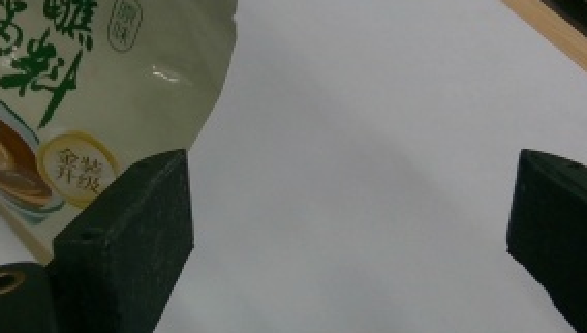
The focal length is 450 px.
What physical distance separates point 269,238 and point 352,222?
44mm

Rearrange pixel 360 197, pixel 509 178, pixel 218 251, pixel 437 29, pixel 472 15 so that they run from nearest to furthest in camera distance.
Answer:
pixel 218 251
pixel 360 197
pixel 509 178
pixel 437 29
pixel 472 15

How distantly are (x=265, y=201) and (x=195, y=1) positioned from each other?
0.111 meters

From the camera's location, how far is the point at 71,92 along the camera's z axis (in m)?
0.151

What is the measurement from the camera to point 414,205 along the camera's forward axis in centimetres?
24.4

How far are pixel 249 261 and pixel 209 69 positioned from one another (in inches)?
3.74

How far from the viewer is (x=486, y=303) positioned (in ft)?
0.732

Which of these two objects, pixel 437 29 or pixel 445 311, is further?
pixel 437 29

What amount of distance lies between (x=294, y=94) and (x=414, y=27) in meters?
0.124

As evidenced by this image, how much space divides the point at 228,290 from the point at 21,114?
0.105 metres

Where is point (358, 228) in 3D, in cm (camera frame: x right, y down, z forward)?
(3.3, 3.1, 22.8)

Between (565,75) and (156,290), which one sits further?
(565,75)

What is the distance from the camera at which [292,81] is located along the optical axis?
0.270 m

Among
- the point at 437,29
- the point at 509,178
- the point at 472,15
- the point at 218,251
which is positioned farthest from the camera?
the point at 472,15

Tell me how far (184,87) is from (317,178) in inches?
4.13

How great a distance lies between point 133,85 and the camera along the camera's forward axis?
0.151m

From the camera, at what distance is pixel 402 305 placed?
0.213 m

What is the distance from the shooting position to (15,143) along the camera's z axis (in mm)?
157

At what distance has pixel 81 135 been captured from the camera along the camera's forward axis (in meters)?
0.155

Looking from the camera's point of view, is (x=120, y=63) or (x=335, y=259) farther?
(x=335, y=259)

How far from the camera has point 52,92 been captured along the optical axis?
15.1cm

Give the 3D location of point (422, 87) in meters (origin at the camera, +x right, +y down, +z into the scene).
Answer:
(0.087, -0.053, 0.295)

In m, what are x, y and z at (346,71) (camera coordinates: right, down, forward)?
(0.034, -0.061, 0.286)
